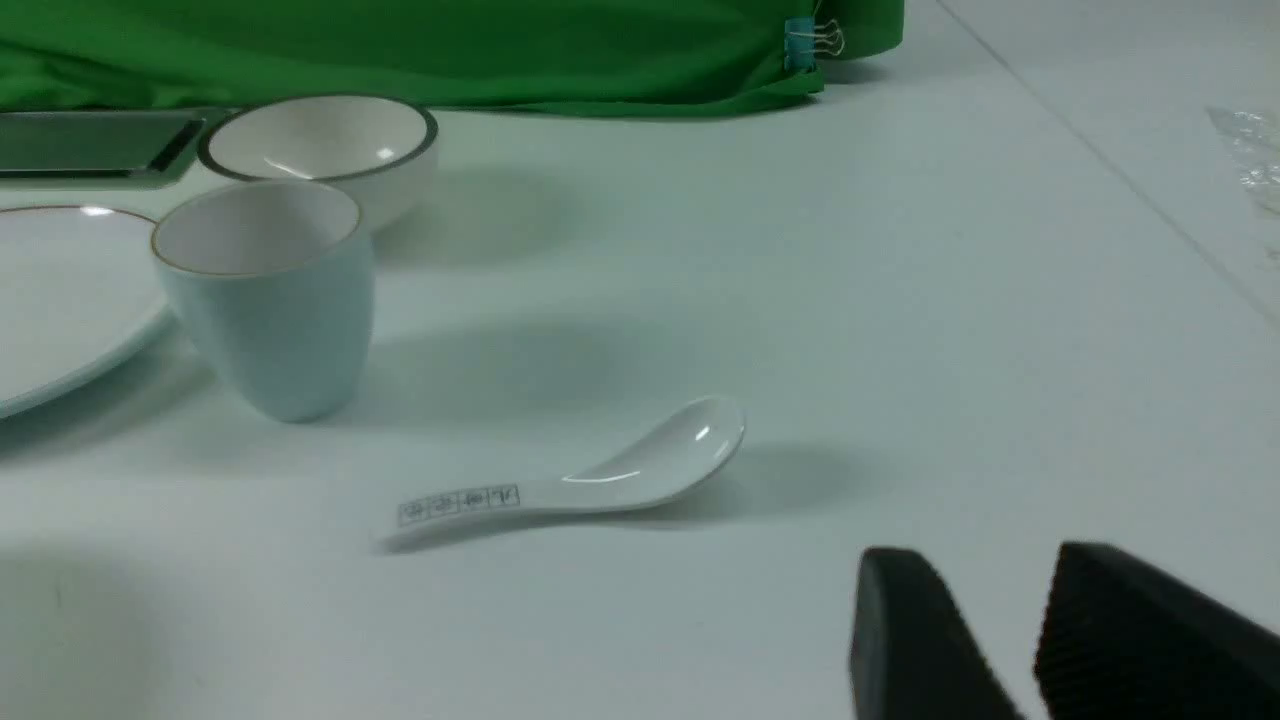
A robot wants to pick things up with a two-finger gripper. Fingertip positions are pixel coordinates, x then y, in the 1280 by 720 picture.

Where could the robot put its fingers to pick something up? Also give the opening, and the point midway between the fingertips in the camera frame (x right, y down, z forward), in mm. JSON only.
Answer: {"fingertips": [[654, 413], [676, 541]], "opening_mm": 68, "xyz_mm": [2, 35, 329]}

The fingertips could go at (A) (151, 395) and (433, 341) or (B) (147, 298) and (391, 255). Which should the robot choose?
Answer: B

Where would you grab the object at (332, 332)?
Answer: [[146, 318], [398, 268]]

